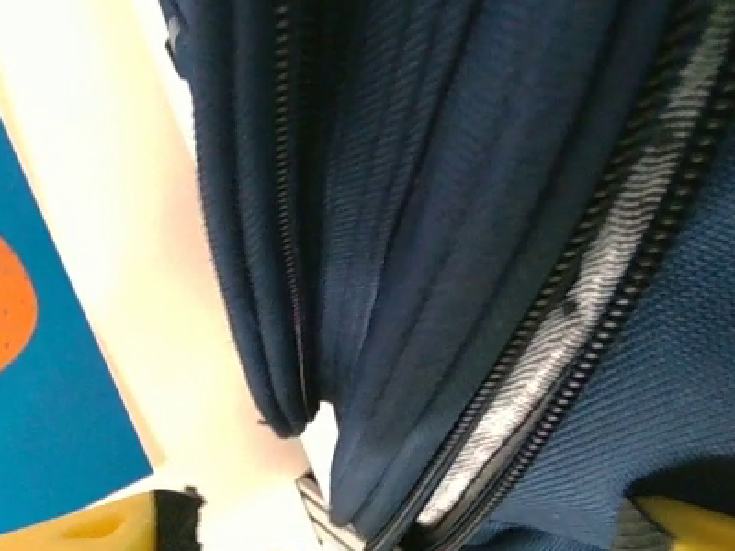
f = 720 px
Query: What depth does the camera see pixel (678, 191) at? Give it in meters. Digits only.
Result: 0.069
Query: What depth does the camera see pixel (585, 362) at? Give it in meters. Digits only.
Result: 0.084
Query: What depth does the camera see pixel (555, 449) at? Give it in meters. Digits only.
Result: 0.094
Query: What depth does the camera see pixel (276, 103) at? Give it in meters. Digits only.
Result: 0.083
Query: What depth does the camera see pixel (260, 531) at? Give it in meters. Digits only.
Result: 0.758
